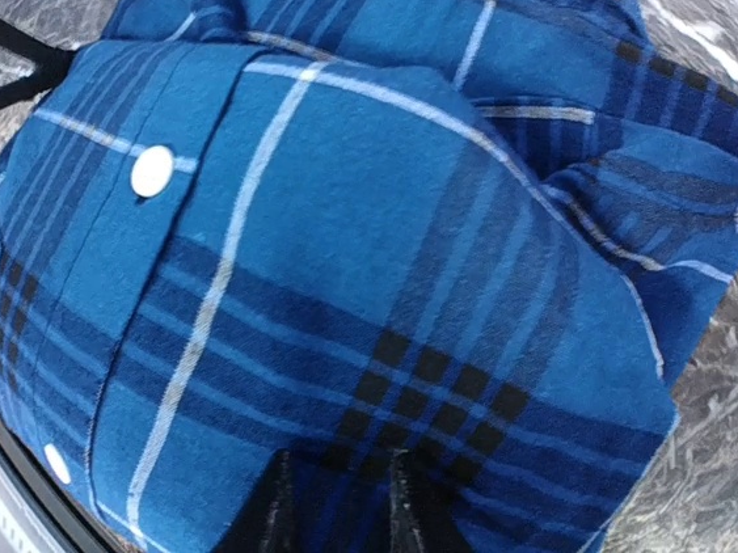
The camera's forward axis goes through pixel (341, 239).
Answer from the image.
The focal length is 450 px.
> Relative to the point where the closed fingertips meet, find the position of the white button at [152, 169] along the camera axes x right, y down, z forward. Give the answer in millimeters.
(-47, -69, 11)
